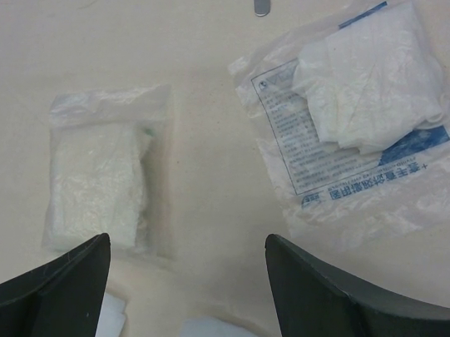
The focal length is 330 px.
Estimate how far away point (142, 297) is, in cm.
22.2
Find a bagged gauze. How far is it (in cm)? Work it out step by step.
Pixel: (369, 79)
Edge pixels: (343, 27), (395, 141)
Size in pixels = sqrt((395 - 343)^2 + (141 - 27)^2) = 125 px
Actual size: about 7.0 cm
Depth = focal length * actual size / size in pixels = 330 * 7.0 / 125 = 18.5 cm
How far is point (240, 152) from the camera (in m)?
0.205
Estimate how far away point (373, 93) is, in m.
0.171
